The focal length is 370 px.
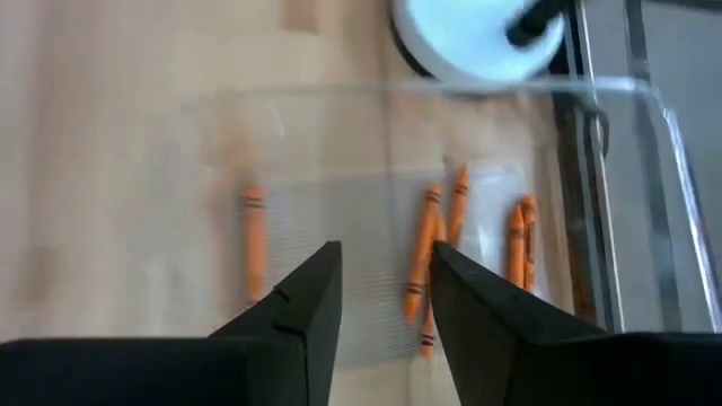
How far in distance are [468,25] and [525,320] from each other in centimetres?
23.6

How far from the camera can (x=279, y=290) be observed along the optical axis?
74 millimetres

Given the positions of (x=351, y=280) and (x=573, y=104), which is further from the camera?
(x=573, y=104)

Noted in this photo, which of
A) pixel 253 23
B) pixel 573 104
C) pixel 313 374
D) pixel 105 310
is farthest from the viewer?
pixel 573 104

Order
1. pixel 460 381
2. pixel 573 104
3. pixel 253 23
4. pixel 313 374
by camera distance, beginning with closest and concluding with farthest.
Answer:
pixel 313 374 → pixel 460 381 → pixel 253 23 → pixel 573 104

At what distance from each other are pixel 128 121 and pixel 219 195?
72 mm

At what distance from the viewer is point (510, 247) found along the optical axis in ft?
0.844

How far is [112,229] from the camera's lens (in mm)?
214

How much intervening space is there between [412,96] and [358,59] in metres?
0.047

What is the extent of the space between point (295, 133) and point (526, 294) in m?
0.197

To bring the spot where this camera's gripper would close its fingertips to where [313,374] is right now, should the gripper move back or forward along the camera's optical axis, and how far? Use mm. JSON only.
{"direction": "back", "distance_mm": 48}

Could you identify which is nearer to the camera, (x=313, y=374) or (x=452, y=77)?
(x=313, y=374)

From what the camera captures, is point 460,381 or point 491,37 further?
point 491,37

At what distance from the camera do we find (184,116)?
23.1 centimetres

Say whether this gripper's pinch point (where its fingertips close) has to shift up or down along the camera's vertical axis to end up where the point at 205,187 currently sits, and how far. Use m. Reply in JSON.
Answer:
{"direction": "up", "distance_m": 0.026}

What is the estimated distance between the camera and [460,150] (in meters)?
0.266

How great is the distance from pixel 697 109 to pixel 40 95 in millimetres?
498

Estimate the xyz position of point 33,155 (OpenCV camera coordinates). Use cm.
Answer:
(-18.9, -2.6, 21.2)

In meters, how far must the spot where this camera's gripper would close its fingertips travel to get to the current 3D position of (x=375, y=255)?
0.135

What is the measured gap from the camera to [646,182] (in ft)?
0.924

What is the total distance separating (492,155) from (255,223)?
0.175m

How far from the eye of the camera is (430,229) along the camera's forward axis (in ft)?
0.815

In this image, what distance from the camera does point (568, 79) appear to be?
0.899 feet

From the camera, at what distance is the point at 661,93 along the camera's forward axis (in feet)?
1.010

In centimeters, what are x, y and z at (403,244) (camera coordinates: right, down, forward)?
(3.1, 2.9, 24.8)

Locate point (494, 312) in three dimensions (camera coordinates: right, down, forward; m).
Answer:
(0.025, 0.021, 0.068)

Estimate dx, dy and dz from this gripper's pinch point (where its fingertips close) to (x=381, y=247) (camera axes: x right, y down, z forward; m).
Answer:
(0.005, 0.013, 0.135)
